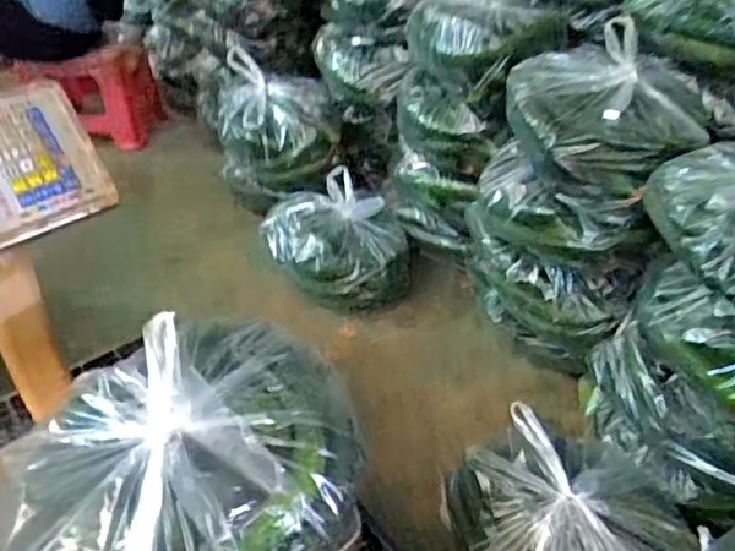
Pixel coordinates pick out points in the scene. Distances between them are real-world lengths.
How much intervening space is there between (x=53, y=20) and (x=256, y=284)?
830 mm

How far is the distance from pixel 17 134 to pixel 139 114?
131.4 cm

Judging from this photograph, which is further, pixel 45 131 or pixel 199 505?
pixel 45 131

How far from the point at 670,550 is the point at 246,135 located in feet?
3.716

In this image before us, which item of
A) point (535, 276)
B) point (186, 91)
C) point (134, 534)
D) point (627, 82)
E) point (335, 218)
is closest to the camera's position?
point (134, 534)

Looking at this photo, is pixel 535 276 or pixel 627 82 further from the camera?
pixel 535 276

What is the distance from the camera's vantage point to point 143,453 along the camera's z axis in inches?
21.77

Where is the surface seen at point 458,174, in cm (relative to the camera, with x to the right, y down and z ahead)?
(18.0, -19.9, 136.5)

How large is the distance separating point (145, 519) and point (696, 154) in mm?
825

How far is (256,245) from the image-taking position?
5.044 feet

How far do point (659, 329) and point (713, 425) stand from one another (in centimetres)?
15.3

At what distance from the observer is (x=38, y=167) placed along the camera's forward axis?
27.52 inches

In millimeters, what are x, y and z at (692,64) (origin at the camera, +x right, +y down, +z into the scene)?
(519, -337, 1103)

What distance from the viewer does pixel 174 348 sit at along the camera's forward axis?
0.628m

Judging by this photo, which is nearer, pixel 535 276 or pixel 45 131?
pixel 45 131

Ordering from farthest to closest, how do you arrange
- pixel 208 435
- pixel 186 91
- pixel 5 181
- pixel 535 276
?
pixel 186 91
pixel 535 276
pixel 5 181
pixel 208 435

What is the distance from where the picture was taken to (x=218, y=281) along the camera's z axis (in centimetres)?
139.6

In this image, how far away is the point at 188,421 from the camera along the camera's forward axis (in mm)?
567

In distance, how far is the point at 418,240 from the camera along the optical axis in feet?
4.899

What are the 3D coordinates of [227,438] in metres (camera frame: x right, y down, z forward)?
(-0.115, 0.134, 0.567)

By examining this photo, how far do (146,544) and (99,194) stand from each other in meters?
0.381

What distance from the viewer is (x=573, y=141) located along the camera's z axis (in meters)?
0.989

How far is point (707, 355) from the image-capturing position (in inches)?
34.94
